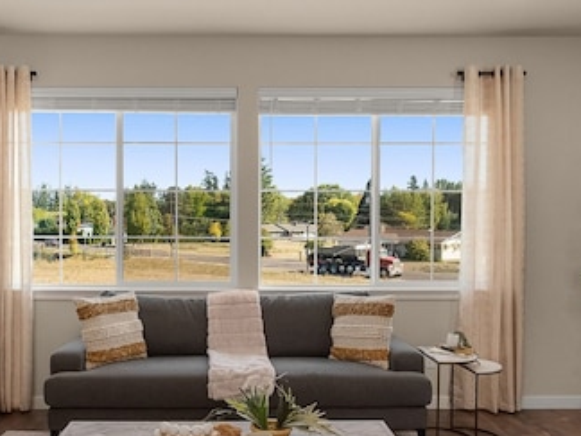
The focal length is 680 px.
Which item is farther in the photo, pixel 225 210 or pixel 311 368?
pixel 225 210

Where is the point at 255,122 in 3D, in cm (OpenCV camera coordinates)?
(-27, -71, 516)

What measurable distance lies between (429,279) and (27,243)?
3.07 metres

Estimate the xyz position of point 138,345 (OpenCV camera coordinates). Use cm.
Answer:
(-101, 84, 445)

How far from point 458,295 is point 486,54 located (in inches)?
71.4

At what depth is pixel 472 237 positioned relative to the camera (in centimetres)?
515

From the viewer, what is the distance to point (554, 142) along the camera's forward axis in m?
5.28

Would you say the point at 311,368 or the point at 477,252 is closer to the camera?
the point at 311,368

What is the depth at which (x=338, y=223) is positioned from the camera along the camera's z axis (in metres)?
5.37

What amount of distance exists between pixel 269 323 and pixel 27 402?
6.23ft

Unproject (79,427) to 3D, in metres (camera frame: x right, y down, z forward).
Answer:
(-0.98, 0.97, 3.08)

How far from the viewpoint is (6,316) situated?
4.83 meters

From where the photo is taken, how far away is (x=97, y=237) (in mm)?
5201

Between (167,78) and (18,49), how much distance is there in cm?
112

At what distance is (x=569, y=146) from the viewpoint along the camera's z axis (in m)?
5.29

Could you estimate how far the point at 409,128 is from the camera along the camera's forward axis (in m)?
5.35

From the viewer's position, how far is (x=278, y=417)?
113 inches

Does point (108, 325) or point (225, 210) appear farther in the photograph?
point (225, 210)

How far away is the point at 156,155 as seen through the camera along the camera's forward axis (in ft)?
17.2

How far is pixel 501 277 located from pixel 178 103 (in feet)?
8.94

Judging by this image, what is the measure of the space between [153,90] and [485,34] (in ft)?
8.20
